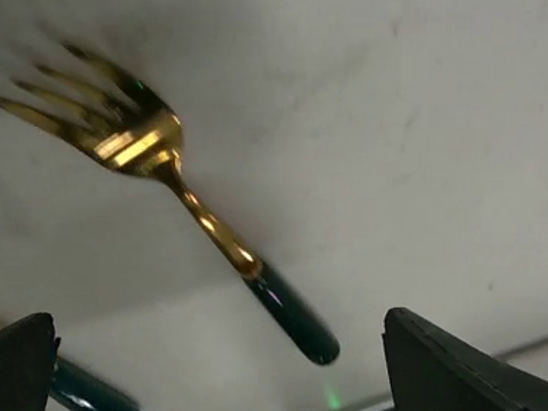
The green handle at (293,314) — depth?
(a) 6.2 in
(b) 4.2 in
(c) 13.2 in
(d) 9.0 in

d

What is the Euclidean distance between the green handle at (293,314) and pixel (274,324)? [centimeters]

1.4 cm

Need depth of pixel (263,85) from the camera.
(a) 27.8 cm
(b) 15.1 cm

b

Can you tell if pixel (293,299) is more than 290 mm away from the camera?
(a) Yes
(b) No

b

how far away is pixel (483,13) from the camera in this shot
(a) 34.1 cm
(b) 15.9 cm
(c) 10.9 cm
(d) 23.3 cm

b

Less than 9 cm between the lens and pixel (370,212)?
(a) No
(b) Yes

a

